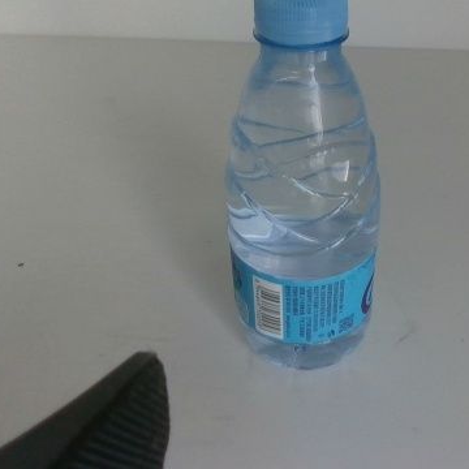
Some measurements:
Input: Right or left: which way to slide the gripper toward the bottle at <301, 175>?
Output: Left.
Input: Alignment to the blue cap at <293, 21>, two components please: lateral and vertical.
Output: 1.5 cm left; 6.9 cm up.
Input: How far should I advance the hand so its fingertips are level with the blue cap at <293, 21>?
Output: 10.1 cm.
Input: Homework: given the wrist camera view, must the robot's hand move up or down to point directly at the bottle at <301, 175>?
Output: Up.
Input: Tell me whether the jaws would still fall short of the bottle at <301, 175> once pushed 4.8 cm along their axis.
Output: Yes.
